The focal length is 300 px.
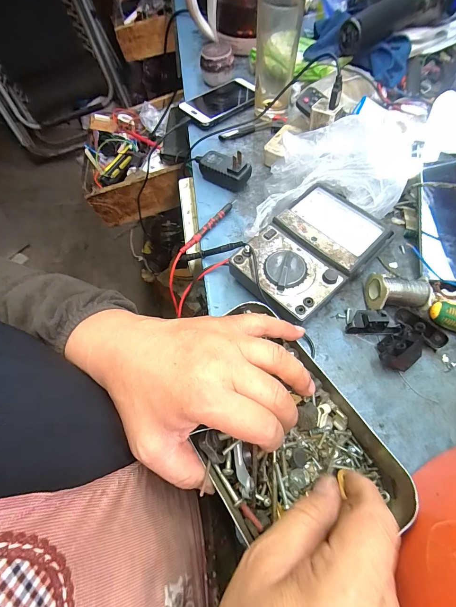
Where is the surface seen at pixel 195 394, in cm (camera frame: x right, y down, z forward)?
(-2.0, 5.7, 18.9)

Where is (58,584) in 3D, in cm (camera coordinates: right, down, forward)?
(-8.5, 14.2, 15.8)

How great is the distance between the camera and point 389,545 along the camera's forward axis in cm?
14.3

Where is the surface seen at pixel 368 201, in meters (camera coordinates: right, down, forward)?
(0.172, -0.123, 0.353)

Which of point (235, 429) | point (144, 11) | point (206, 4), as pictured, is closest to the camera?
point (235, 429)

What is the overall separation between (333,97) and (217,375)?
14.57 inches

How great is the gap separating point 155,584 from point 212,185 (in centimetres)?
44.2

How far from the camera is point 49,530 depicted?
16.0 centimetres

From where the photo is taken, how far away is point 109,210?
691mm

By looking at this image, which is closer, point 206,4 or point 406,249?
point 406,249

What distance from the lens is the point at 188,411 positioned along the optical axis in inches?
7.49

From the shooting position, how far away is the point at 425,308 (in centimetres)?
32.7

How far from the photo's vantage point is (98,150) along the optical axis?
0.741 m

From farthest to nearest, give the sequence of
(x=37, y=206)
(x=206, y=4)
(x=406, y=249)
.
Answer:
(x=37, y=206)
(x=206, y=4)
(x=406, y=249)

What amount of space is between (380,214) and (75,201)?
5.745 feet

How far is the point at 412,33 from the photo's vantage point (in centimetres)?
51.8

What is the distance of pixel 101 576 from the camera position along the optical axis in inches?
6.97

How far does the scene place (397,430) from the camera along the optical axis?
0.283 meters

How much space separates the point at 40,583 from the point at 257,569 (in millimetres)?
105

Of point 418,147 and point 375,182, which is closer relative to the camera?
point 375,182

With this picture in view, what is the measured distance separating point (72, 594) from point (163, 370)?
0.120 metres

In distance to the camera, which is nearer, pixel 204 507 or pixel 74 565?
pixel 74 565

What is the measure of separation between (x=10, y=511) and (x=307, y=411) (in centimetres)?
19.2
